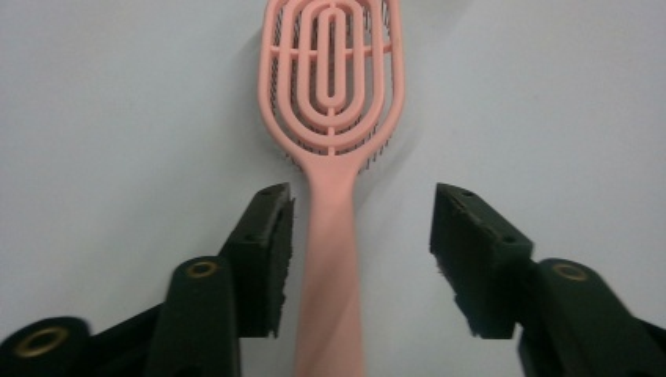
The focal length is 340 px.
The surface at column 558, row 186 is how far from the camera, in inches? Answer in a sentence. The range from the camera to the surface at column 558, row 186 is 7.6 inches.
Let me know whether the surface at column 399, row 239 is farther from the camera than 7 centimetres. Yes
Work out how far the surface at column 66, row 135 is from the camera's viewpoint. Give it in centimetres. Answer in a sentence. From where the picture was taken, the surface at column 66, row 135 is about 19.8 centimetres away.
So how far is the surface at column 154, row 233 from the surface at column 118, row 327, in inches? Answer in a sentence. The surface at column 154, row 233 and the surface at column 118, row 327 are 5.2 inches apart.
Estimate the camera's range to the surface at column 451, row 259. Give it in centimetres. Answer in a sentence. The distance between the lens and the surface at column 451, row 259 is 9.0 centimetres.
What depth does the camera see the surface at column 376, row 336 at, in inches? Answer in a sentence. The surface at column 376, row 336 sits 6.6 inches from the camera.
